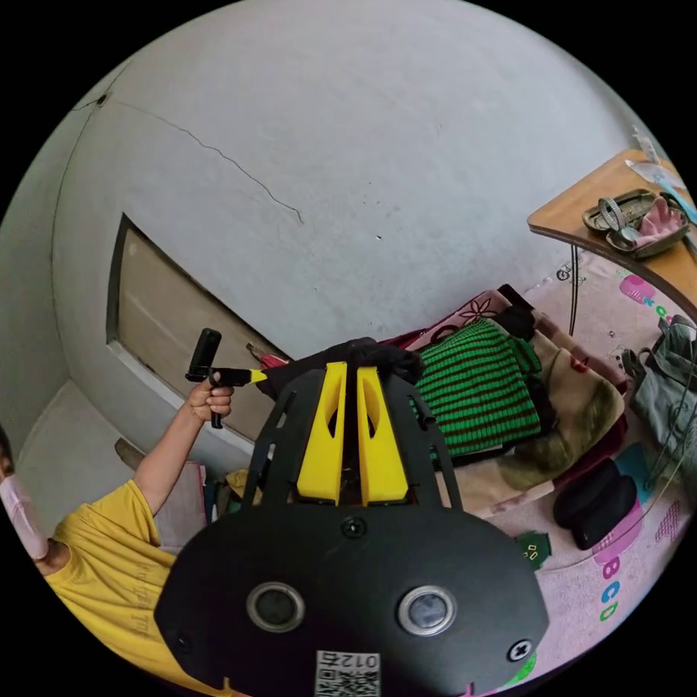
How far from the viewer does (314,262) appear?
2.347 feet

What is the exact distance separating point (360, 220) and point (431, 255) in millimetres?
272

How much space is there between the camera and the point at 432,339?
2.361ft

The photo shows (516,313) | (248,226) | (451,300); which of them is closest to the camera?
(516,313)

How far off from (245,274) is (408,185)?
0.655 meters

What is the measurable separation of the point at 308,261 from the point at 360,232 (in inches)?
8.09

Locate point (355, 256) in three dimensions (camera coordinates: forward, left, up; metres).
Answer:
(0.701, -0.024, 0.317)

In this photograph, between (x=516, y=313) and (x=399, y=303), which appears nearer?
(x=516, y=313)

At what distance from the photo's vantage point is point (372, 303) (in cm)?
80.0

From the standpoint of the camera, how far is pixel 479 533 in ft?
0.120

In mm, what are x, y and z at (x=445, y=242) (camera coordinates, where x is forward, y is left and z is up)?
(657, -339, 373)

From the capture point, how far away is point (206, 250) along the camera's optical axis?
2.192 ft

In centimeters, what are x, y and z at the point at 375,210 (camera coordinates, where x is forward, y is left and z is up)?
(61.1, -8.9, 44.5)

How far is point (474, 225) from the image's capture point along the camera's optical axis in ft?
2.005

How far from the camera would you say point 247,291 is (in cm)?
77.6

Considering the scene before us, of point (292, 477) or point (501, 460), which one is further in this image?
point (501, 460)

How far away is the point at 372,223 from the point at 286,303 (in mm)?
435

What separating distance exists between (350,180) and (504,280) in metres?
0.688

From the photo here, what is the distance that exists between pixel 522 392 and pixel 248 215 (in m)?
0.889

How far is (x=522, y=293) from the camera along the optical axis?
729mm

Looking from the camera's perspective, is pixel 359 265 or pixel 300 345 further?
pixel 300 345

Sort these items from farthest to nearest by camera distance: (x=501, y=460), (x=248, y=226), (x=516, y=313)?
(x=248, y=226) → (x=516, y=313) → (x=501, y=460)

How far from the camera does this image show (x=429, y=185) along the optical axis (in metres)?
0.551
